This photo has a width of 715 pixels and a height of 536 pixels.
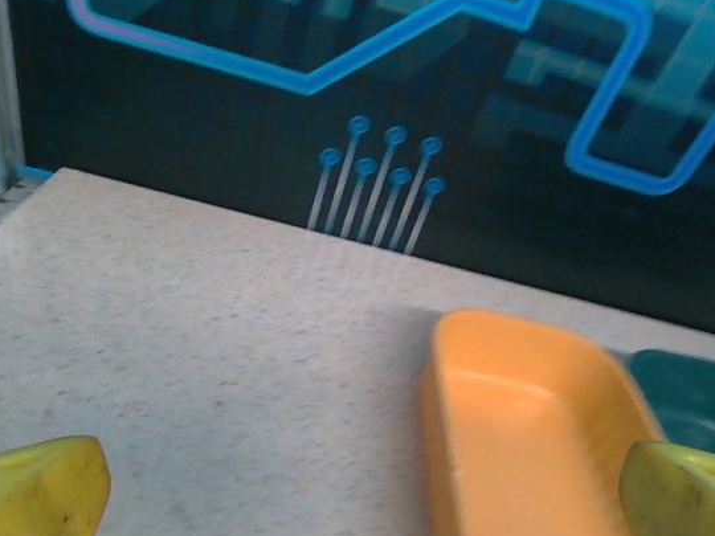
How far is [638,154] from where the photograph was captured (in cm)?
50.7

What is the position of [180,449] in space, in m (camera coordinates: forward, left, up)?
(0.318, 0.110, -0.113)

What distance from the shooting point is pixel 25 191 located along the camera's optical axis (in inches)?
19.64

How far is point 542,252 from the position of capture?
57.3 cm

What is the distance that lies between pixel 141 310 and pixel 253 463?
157 mm

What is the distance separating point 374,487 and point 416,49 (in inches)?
14.21

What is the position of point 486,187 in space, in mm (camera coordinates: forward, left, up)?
(530, -132, 83)

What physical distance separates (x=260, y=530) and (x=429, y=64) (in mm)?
394

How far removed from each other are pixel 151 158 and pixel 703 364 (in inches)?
21.72

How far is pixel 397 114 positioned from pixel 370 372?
243 mm

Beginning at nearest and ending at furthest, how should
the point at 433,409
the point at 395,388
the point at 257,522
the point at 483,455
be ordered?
the point at 257,522 → the point at 433,409 → the point at 483,455 → the point at 395,388

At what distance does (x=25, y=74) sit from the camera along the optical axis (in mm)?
475

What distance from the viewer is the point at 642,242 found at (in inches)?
22.20

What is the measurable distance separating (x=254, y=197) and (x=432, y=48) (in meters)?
0.227

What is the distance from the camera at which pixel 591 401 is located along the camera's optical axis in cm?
41.6

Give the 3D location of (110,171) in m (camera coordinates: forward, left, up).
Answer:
(0.528, 0.254, 0.099)

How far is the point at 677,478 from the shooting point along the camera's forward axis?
0.077 m

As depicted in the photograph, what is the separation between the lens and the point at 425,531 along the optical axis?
0.321 metres

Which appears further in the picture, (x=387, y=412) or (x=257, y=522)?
(x=387, y=412)

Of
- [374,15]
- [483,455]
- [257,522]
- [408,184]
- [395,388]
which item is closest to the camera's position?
[257,522]

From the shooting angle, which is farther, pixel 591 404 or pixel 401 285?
pixel 401 285

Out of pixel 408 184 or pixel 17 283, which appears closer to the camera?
pixel 17 283

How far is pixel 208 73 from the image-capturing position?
1.548 ft
